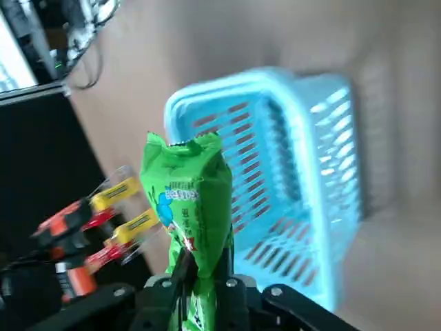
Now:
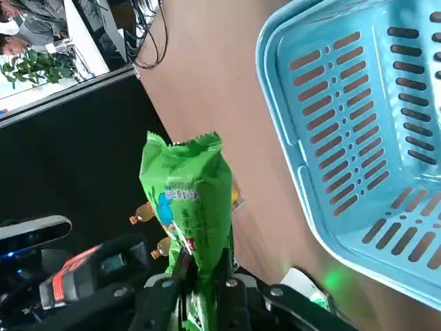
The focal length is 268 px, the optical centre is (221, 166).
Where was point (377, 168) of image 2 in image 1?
[260, 202]
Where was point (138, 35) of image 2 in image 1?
[70, 57]
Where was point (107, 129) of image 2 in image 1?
[25, 144]
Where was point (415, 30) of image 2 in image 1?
[281, 108]
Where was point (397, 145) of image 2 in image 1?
[274, 185]
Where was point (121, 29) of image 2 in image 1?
[54, 50]
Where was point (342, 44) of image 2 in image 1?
[234, 110]
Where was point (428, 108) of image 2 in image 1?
[292, 160]
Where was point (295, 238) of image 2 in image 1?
hidden
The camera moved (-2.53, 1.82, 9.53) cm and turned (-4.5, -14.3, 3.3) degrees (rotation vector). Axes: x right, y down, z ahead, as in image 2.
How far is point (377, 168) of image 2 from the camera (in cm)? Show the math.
In image 1: (260, 202)
Lens distortion: small
With the camera's turn undone = (260, 202) rotated by (4.5, 14.3, -3.3) degrees = (333, 178)
Parallax in x = 333 − 377 = -44 px
Pixels from centre = 333 − 221 = 112 px
Depth = (focal length × move right − pixels from centre × move ahead) / parallax = (268 × (-2.53) − 112 × 9.53) / (-44) = (-678.04 − 1067.36) / (-44) = -1745.4 / (-44) = 39.7 cm
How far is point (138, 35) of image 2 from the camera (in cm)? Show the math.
In image 1: (70, 57)
Lens distortion: small
With the camera's turn undone = (70, 57) rotated by (4.5, 14.3, -3.3) degrees = (139, 51)
Parallax in y = 51 − 35 = 16 px
Pixels from centre = 51 − 166 = -115 px
Depth = (focal length × move down − pixels from centre × move ahead) / parallax = (268 × 1.82 − (-115) × 9.53) / 16 = (487.76 − (-1095.95)) / 16 = 1583.71 / 16 = 99.0 cm
